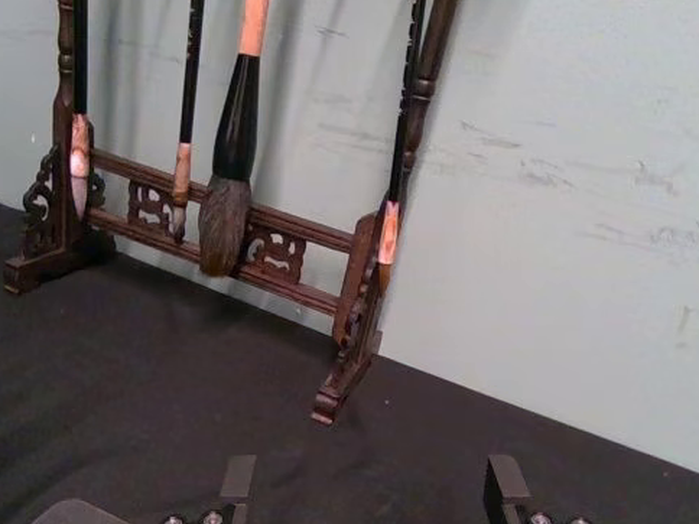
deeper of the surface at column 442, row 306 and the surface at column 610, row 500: the surface at column 442, row 306
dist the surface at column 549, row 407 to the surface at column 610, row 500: 7.7 centimeters
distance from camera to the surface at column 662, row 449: 37.2 centimeters
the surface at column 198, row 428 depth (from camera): 32.3 centimeters
